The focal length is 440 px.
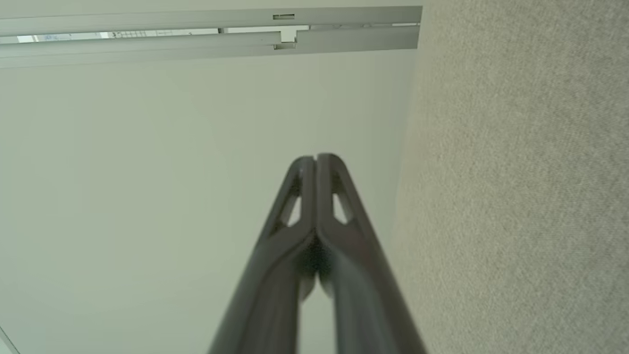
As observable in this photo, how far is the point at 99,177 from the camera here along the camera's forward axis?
76.1 cm

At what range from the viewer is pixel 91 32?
0.624 m

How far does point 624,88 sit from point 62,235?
904 mm

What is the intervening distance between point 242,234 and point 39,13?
515mm

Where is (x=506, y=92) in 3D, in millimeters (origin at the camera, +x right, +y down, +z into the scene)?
(104, -46, 239)

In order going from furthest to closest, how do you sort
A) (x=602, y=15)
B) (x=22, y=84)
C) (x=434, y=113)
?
(x=22, y=84)
(x=434, y=113)
(x=602, y=15)

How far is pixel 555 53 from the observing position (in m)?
0.194

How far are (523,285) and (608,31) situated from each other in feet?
0.454

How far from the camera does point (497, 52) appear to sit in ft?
0.794

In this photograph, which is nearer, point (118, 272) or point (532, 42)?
point (532, 42)

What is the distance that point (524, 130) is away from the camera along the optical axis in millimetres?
225

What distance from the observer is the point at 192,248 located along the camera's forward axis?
2.887 ft

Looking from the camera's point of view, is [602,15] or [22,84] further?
[22,84]

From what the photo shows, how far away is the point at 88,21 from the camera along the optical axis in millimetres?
614

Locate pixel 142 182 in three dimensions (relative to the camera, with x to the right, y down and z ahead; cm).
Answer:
(-30.8, 1.1, 77.8)

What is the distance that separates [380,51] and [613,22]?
1.798 ft

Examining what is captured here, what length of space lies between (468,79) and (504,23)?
53 millimetres

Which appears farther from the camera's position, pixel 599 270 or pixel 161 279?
pixel 161 279

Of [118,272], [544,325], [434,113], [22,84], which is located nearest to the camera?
[544,325]

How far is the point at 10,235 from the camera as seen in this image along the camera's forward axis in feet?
2.677

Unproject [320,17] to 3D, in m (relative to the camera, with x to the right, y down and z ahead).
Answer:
(0.008, -0.241, 0.647)

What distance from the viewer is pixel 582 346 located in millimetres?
204

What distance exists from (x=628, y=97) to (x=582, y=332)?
0.106 metres
